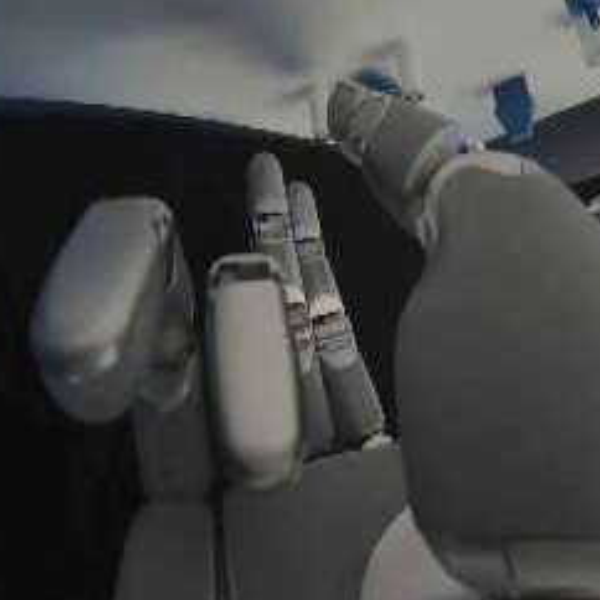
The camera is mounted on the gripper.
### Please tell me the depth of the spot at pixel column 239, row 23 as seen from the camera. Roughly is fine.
9 centimeters

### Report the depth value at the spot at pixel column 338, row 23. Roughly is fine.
10 centimeters

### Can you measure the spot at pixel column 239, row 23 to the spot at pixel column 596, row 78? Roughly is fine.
19 centimeters

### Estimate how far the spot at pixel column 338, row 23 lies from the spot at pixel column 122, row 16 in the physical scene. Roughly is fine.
7 centimeters

